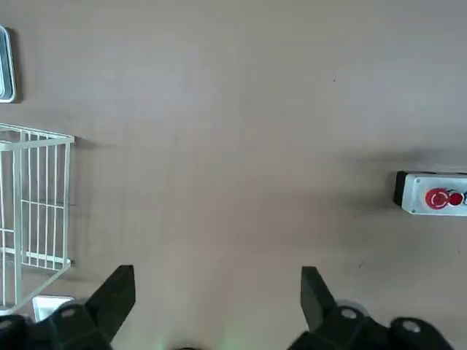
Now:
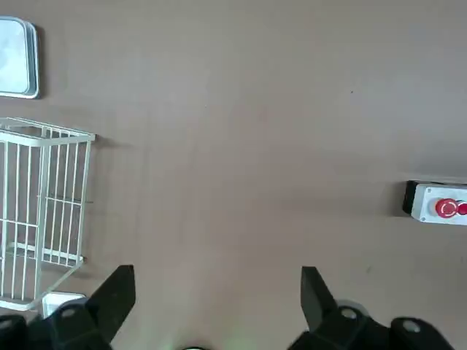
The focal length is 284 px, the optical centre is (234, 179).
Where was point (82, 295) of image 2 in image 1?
[71, 298]
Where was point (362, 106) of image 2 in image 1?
[345, 95]
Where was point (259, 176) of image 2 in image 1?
[242, 172]
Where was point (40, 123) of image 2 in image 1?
[18, 127]
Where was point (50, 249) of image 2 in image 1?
[36, 252]
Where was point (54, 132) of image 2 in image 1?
[32, 135]
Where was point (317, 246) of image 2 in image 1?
[306, 243]
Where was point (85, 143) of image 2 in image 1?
[63, 145]
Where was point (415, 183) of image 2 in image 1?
[405, 174]
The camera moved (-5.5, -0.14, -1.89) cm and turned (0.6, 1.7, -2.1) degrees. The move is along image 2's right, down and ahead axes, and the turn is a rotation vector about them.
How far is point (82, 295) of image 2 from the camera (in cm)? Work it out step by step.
Same point in image 1: (71, 298)
Lens distortion: small
Corrected for the turn = (71, 298) rotated by (-0.6, -1.7, 2.1) degrees = (54, 297)
Disparity in x = 54 - 82 = -28 px
Pixels from centre = 54 - 234 = -180 px
Depth = (focal length * move right - pixels from centre * move ahead) / disparity = (284 * (-5.5) - (-180) * (-1.89)) / (-28) = (-1562 - 340.2) / (-28) = -1902.2 / (-28) = 67.9 cm
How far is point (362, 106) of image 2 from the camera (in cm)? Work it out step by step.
Same point in image 1: (345, 95)
Lens distortion: small
Corrected for the turn = (345, 95) rotated by (-0.6, -1.7, 2.1) degrees = (338, 103)
Disparity in x = 338 - 362 = -24 px
Pixels from centre = 338 - 234 = 104 px
Depth = (focal length * move right - pixels from centre * move ahead) / disparity = (284 * (-5.5) - 104 * (-1.89)) / (-24) = (-1562 - (-196.56)) / (-24) = -1365.44 / (-24) = 56.9 cm
